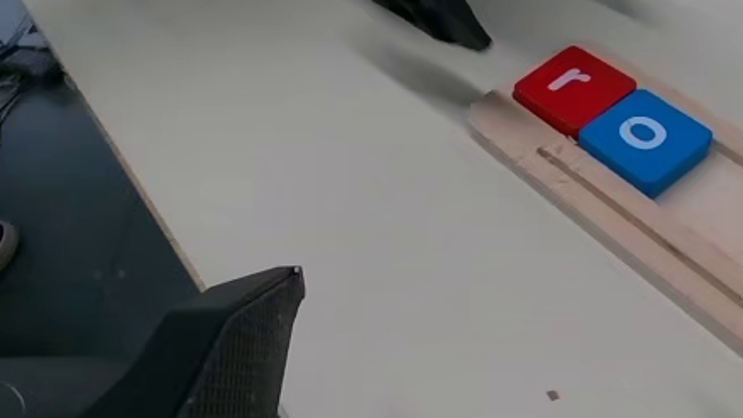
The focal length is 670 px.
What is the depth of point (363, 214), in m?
0.215
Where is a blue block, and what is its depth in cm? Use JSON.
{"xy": [645, 139], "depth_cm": 21.3}
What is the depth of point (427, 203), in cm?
21.5
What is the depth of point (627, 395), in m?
0.171
